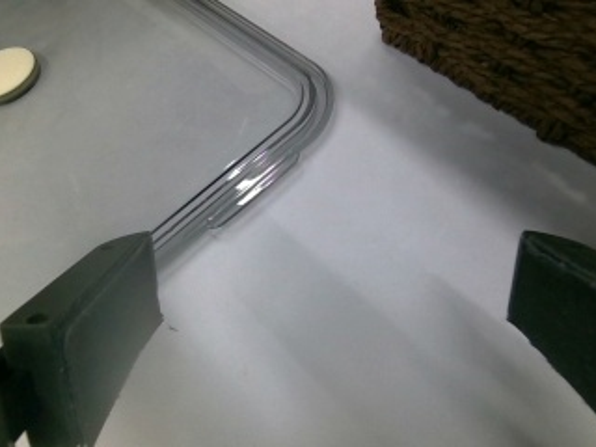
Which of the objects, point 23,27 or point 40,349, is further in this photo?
point 23,27

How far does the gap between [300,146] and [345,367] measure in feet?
0.264

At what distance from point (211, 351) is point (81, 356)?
0.215ft

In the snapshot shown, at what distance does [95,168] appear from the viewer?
167mm

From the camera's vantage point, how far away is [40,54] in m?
0.210

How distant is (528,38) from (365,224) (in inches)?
2.93

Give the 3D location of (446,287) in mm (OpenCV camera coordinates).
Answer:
(45, 19, 123)

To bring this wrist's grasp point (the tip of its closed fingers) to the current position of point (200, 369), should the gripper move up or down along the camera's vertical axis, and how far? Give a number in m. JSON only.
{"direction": "down", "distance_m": 0.038}

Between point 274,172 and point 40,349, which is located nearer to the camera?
point 40,349

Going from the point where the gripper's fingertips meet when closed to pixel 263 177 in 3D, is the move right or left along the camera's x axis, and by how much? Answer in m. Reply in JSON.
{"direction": "left", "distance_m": 0.021}

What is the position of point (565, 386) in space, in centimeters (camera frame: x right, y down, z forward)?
(7.0, 4.3, 10.6)

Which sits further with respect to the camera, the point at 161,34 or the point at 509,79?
the point at 161,34

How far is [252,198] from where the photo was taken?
14.7cm

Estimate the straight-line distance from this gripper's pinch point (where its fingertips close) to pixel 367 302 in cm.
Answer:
2.5

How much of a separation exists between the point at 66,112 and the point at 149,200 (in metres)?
0.073

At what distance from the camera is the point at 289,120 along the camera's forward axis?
0.528 feet

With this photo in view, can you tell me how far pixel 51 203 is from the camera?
162 millimetres

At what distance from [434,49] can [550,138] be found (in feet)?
0.174

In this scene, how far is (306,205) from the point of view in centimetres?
14.3

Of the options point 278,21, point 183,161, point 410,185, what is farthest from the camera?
point 278,21

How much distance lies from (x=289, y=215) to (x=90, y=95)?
0.119m

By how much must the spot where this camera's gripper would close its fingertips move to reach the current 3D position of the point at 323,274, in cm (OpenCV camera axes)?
(-0.1, 1.0, 1.8)

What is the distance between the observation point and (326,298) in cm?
12.7

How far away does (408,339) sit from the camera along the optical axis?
0.118m

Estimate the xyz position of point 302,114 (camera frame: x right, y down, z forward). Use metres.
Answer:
(0.002, -0.043, 0.161)

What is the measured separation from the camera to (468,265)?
0.125 m

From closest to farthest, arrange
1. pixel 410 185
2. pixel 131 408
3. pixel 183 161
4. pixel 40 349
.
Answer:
pixel 40 349, pixel 131 408, pixel 410 185, pixel 183 161
